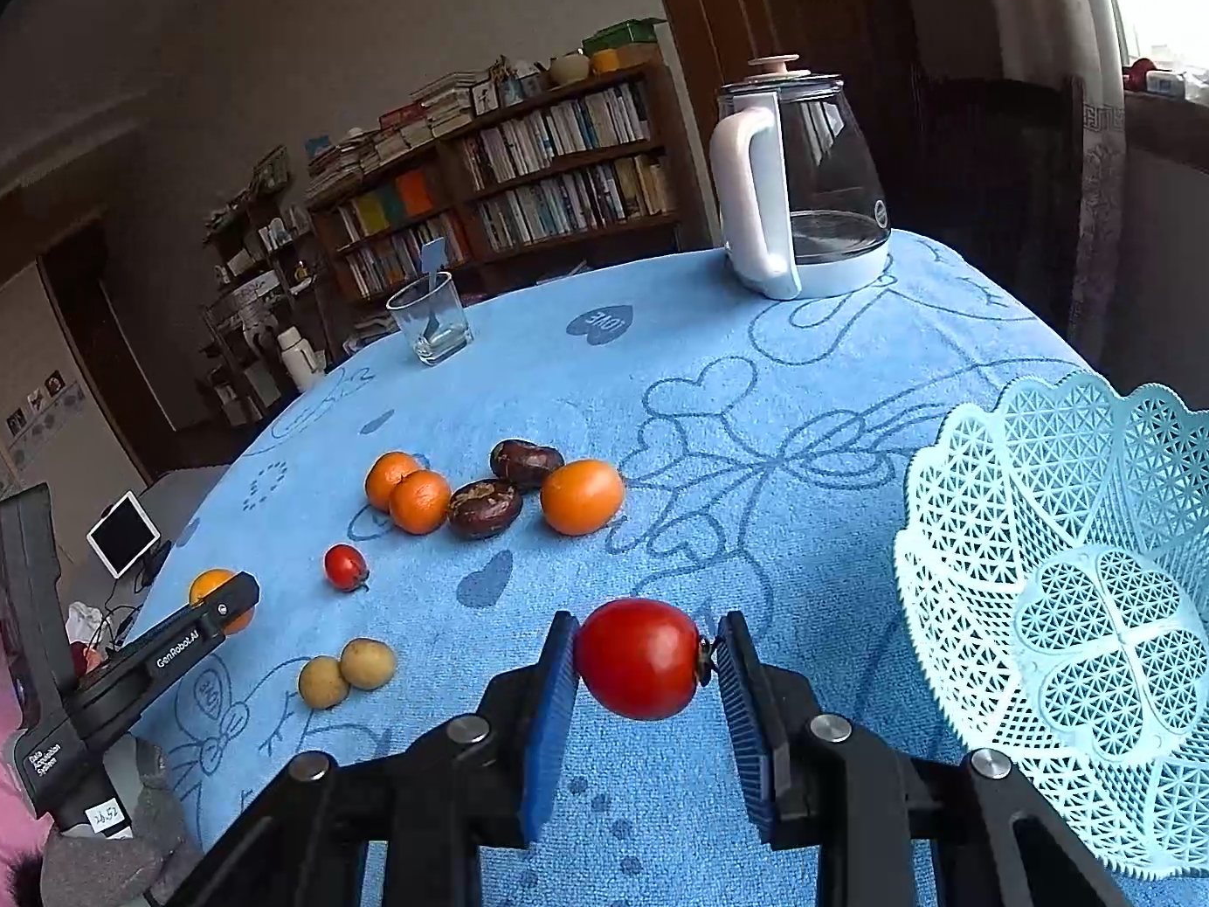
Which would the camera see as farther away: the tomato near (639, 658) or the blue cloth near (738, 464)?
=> The blue cloth.
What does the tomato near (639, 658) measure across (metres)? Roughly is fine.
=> 0.03m.
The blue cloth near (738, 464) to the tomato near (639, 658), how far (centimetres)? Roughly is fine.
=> 18cm.
